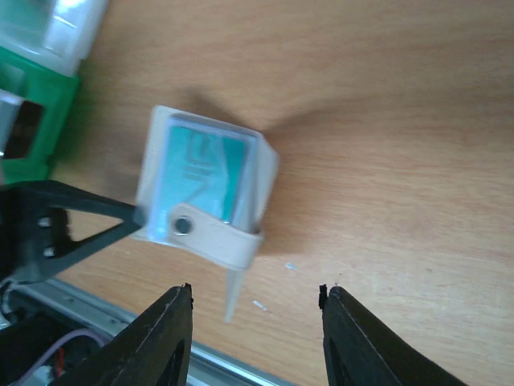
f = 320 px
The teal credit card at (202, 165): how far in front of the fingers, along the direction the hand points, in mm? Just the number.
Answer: 133
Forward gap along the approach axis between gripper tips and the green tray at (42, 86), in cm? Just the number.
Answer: 22
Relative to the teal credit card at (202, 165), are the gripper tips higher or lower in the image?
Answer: lower
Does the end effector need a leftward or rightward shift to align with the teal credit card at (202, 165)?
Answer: left
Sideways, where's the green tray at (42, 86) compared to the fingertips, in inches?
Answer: 8 left
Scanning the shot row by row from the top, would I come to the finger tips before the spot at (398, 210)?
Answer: no
